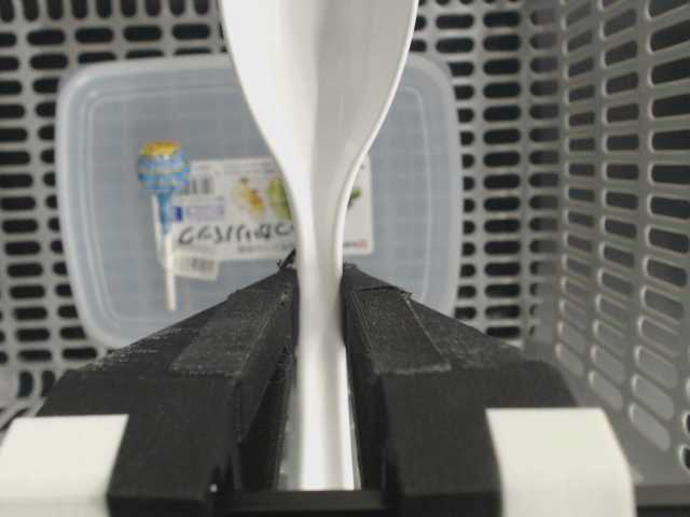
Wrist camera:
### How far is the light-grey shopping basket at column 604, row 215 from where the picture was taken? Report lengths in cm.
approx. 38.2cm

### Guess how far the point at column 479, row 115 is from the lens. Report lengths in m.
approx. 0.433m

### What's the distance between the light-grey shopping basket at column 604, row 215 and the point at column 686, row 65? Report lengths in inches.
approx. 4.1in

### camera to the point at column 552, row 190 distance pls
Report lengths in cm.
approx. 43.6cm

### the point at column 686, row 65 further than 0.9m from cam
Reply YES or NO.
NO

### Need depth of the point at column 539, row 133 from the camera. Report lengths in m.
approx. 0.440m

